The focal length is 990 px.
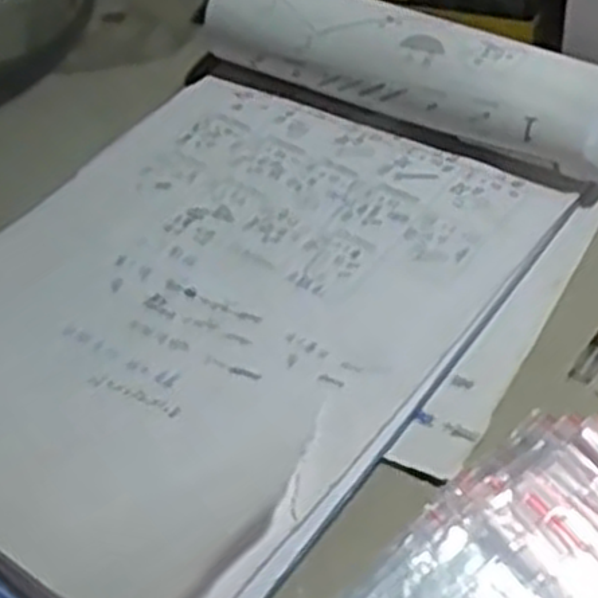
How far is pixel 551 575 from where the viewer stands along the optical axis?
31.2cm

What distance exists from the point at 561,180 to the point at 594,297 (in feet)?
0.202

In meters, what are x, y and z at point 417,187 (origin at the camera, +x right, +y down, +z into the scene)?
(0.054, -0.051, 0.452)

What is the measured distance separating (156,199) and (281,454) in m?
0.169

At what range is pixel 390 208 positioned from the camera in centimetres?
44.7

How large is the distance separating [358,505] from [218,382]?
7.8 cm

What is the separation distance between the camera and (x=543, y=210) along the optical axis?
1.425 ft

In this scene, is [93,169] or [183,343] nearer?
[183,343]

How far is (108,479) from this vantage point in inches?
14.39

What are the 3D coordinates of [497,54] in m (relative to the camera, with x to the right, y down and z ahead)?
(0.092, -0.113, 0.453)

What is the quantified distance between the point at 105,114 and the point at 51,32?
0.266 feet

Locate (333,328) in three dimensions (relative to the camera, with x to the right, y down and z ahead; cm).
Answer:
(1.5, 1.2, 40.7)

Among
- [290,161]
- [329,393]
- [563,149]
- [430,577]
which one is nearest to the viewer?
[430,577]

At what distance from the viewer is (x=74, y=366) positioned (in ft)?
1.350

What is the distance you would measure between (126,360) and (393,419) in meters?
0.113

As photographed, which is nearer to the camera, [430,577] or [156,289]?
[430,577]

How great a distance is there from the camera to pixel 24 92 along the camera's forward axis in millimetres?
578

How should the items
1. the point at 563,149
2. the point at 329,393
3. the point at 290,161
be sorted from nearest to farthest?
1. the point at 329,393
2. the point at 563,149
3. the point at 290,161

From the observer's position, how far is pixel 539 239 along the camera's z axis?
16.70 inches

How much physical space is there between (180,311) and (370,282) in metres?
0.081

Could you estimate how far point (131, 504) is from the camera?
0.355 meters

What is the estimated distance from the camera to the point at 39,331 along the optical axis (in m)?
0.425

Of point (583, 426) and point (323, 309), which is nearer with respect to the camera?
point (583, 426)
